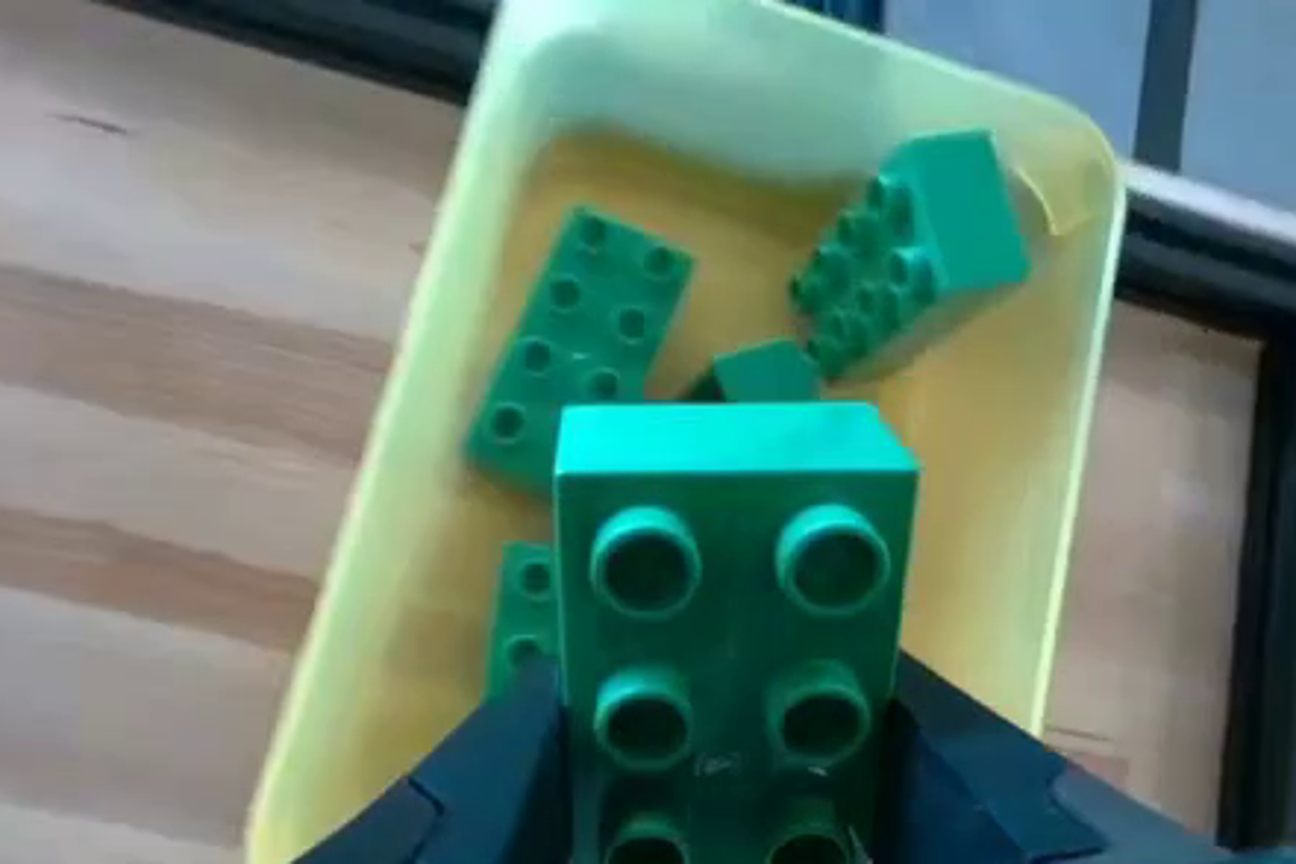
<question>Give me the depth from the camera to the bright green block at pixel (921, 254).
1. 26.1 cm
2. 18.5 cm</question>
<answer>2.</answer>
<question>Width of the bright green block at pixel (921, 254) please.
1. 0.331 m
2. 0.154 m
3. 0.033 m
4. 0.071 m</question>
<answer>3.</answer>
